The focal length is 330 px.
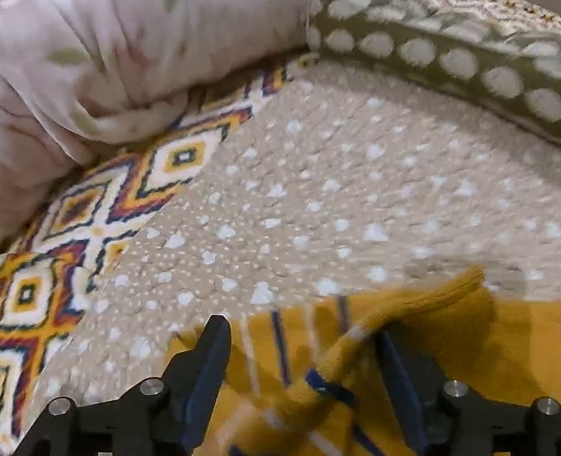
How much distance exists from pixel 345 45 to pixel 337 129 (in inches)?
6.31

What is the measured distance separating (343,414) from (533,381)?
115 mm

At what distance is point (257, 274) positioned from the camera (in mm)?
229

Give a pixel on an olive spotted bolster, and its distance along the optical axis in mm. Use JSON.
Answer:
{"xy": [458, 55], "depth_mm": 293}

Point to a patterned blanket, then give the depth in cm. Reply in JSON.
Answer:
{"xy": [56, 254], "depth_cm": 27.7}

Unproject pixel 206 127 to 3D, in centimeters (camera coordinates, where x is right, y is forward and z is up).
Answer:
(-8.5, 36.1, 11.4)

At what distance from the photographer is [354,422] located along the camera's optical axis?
0.479ft

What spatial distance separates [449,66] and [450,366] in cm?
31.9

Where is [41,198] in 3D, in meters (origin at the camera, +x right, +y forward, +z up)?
(-0.306, 0.341, 0.039)

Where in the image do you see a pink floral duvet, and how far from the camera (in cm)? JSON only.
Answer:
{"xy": [82, 50], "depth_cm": 26.3}

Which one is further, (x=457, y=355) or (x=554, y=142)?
(x=554, y=142)

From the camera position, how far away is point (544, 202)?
225 millimetres

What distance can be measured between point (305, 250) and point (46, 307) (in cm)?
23.8

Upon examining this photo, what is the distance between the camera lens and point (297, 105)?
1.159ft

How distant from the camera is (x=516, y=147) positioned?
0.880 feet

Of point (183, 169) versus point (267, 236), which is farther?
point (183, 169)

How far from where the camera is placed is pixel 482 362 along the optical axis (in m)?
0.15

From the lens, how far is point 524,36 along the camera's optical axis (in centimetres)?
23.6

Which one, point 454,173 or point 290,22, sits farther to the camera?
point 290,22

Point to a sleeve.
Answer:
[362, 350]

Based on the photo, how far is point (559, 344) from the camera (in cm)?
14.4
